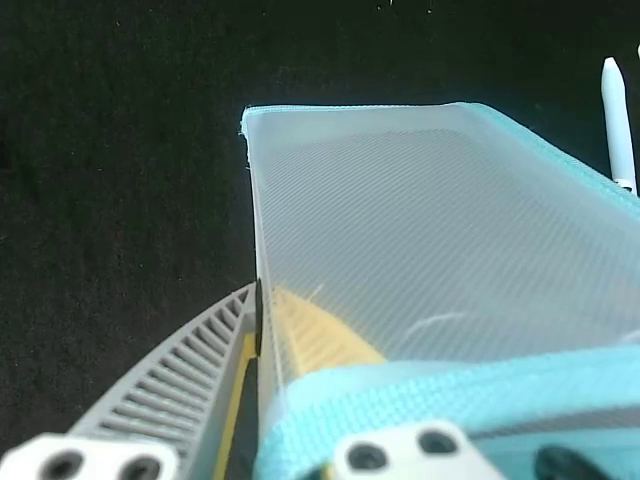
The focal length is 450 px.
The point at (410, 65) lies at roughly 30.1 cm from the camera.
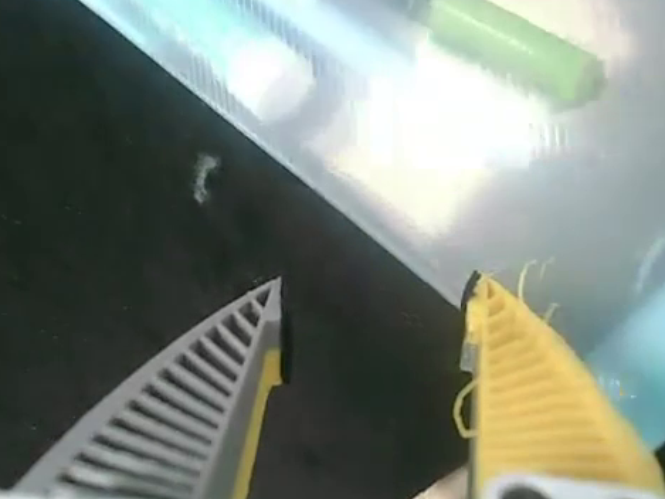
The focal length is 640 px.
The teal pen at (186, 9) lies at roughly 21.8 cm from the camera.
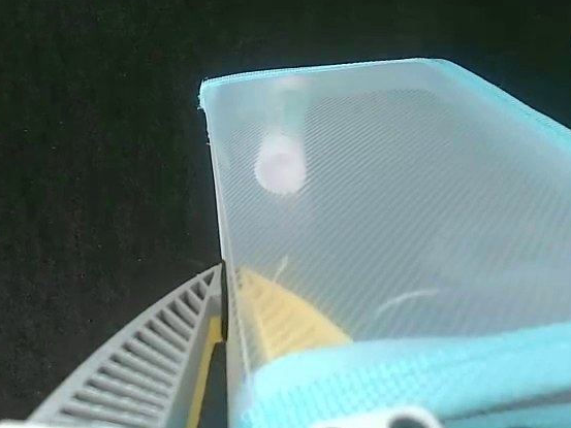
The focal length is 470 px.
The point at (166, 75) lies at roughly 30.2 cm from the camera.
